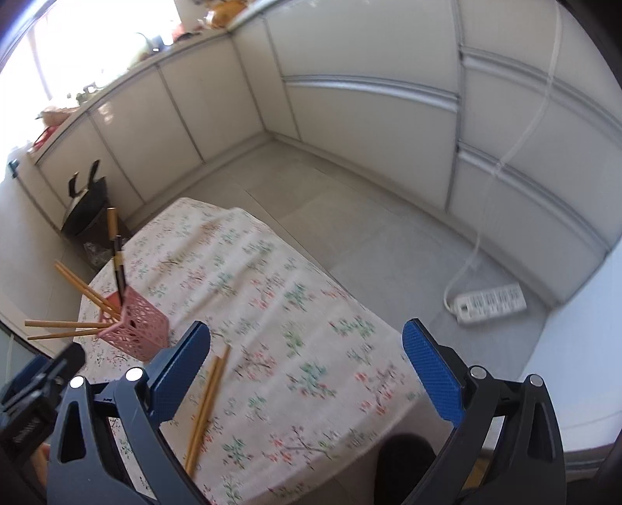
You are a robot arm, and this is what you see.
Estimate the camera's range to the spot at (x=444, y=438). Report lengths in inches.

13 inches

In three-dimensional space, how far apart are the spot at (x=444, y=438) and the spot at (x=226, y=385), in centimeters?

44 centimeters

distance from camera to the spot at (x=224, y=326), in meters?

0.31 meters

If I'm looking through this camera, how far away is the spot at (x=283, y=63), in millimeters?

695 millimeters

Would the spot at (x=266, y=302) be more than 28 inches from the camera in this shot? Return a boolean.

false

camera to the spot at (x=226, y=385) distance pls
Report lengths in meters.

0.26 meters

